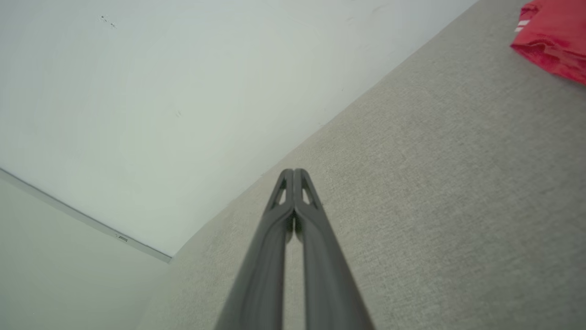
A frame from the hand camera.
What is the range offset of the spot at <144, 13> behind the spot at <469, 118>?
1. 30.9 centimetres 2. 20.8 centimetres
1

How much distance separates the camera from the spot at <321, 225>?
1. 6.9 centimetres 2. 4.0 centimetres
1

depth of the spot at <165, 118>
1. 36.2 centimetres 2. 19.7 centimetres 3. 66.5 centimetres 4. 10.7 centimetres
3

camera distance: the spot at <393, 167> less than the spot at <500, 166>?
1. No 2. Yes
1

How far away from the viewer does the spot at <479, 235> sit?
1. 4.6 centimetres 2. 8.3 centimetres 3. 2.6 centimetres 4. 14.7 centimetres
4

Could you work out the distance between the spot at <479, 235> and the spot at <144, 13>?
1. 72.9 centimetres 2. 157.3 centimetres 3. 33.8 centimetres
1

I need the actual distance from the spot at <469, 118> to the spot at <393, 167>, not the on-screen one.
1. 4.9 centimetres 2. 2.9 centimetres 3. 8.2 centimetres
3

